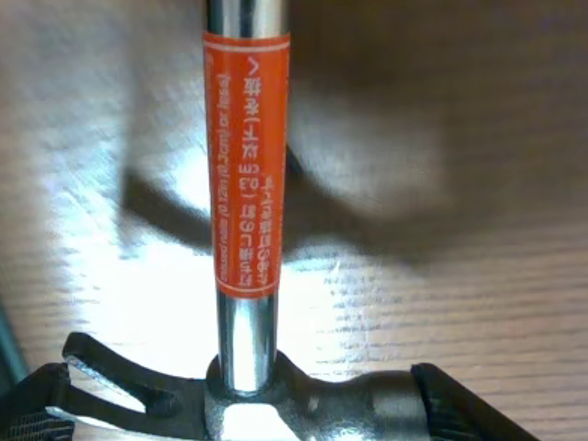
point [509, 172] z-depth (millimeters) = 104
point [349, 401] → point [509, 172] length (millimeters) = 56
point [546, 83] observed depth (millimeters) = 95
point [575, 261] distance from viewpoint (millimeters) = 115
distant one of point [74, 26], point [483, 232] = point [483, 232]
